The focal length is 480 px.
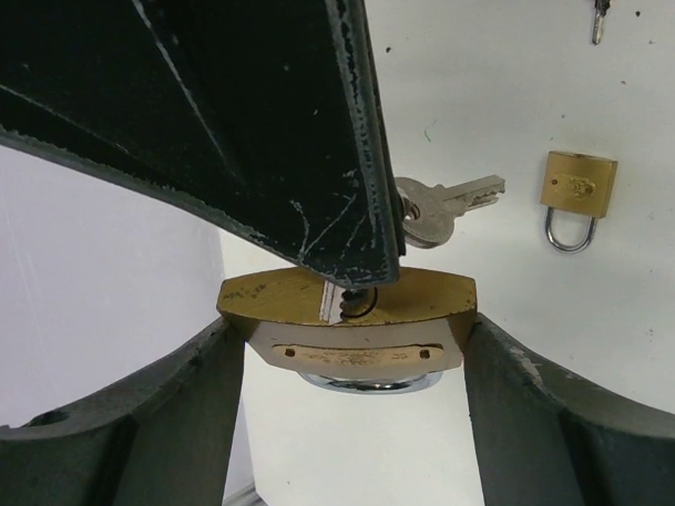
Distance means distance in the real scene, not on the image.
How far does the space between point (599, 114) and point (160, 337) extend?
0.628m

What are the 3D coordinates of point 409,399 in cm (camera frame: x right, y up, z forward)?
(6.6, -13.5, 43.6)

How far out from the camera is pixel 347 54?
0.064m

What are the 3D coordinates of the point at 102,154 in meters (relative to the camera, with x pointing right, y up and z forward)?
(-0.037, 0.015, 0.076)

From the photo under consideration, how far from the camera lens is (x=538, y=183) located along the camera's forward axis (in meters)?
0.288

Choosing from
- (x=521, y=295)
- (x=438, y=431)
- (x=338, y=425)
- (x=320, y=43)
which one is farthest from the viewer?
(x=338, y=425)

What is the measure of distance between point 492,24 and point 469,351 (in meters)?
0.238

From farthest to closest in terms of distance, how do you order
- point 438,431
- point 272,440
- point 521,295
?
point 272,440
point 438,431
point 521,295

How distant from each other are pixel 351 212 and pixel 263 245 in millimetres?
18

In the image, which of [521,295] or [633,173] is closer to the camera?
[633,173]

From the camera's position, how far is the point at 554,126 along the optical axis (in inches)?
10.70

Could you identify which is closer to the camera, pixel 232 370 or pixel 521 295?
pixel 232 370

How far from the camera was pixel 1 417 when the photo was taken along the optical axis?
602 mm

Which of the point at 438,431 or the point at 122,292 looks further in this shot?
the point at 122,292

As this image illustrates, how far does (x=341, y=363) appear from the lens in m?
0.134

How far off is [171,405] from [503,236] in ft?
0.901

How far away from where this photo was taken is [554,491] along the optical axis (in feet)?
0.241

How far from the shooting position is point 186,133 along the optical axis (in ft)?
0.248

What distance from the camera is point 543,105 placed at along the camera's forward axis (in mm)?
275

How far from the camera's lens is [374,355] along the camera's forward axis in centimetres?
12.9

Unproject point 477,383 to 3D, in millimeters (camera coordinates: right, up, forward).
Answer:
(36, -34, 122)

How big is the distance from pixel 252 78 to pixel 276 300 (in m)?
0.068

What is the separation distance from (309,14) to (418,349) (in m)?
0.089
